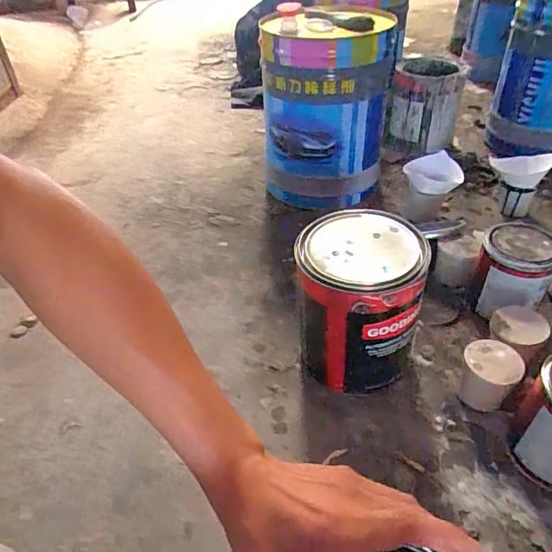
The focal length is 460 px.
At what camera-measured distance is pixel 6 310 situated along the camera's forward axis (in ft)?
2.638

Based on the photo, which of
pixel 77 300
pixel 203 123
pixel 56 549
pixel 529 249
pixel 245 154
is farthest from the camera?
pixel 203 123

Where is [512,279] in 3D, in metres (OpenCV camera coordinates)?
(0.333, 0.005, 0.653)

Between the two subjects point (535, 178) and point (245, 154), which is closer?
point (535, 178)

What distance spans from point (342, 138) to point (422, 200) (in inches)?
9.26

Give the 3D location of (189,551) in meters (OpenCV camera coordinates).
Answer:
(-0.095, 0.302, 0.507)

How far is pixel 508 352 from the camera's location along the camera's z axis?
585 mm

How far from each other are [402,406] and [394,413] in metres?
0.015

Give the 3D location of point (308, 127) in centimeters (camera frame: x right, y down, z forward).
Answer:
(6.3, -28.6, 89.2)

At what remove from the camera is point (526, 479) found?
0.538m

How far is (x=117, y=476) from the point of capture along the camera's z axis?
0.571m

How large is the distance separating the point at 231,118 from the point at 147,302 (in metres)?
1.218

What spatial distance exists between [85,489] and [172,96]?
1.355 meters

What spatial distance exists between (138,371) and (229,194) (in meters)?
0.807

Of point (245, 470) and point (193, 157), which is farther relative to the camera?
point (193, 157)

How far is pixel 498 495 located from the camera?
0.534 m

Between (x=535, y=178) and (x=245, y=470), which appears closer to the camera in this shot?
(x=245, y=470)

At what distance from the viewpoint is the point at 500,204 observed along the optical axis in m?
0.950

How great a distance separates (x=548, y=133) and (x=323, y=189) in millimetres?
531

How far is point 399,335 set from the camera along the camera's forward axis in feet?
1.913

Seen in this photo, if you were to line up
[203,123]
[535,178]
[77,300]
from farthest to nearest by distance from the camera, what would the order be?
[203,123]
[535,178]
[77,300]

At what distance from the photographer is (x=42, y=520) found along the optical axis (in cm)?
53.6

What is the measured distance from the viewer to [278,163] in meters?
1.001
